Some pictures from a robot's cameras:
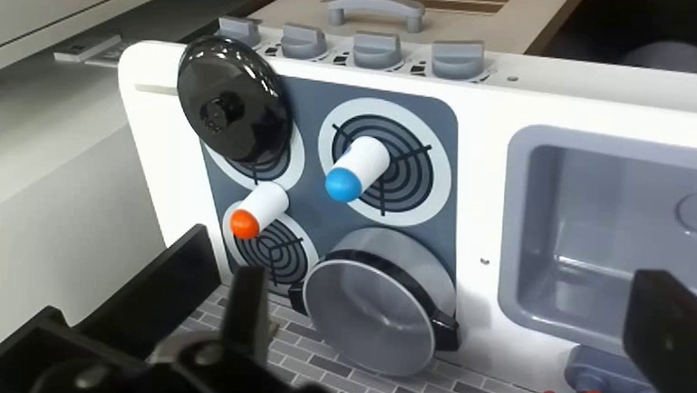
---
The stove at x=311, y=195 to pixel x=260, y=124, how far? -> 80 millimetres
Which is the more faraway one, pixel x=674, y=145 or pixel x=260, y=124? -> pixel x=260, y=124
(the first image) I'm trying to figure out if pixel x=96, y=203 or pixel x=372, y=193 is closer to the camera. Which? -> pixel x=372, y=193
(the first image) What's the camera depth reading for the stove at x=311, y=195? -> 604 millimetres
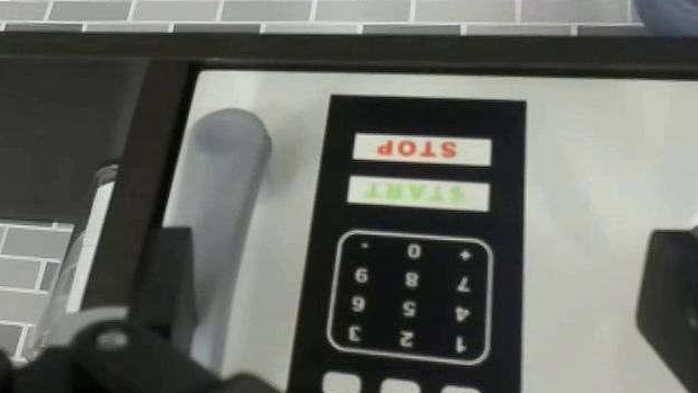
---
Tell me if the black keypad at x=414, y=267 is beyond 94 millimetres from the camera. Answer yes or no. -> yes
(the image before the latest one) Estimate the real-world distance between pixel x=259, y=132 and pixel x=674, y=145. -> 323 millimetres
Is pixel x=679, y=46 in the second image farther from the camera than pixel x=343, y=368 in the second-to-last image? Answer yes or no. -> no
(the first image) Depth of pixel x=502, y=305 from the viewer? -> 555 millimetres
